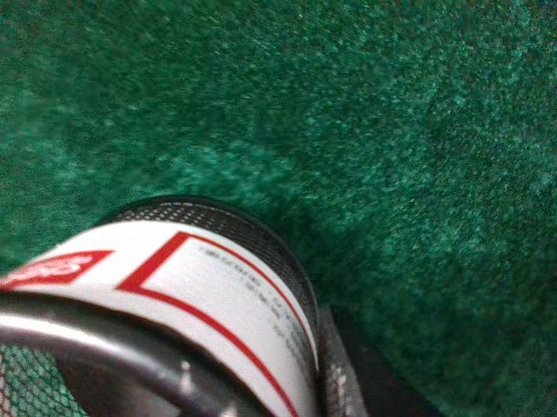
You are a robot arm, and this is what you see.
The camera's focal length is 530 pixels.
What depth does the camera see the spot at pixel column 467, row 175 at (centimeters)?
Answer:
approx. 23.5 cm
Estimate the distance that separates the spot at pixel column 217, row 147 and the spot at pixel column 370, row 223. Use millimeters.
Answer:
approx. 76 mm
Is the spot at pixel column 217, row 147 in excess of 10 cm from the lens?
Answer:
yes
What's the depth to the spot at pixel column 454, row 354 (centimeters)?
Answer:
approx. 25.8 cm
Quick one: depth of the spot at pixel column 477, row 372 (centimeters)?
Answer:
approx. 26.1 cm
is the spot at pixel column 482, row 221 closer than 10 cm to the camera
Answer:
no
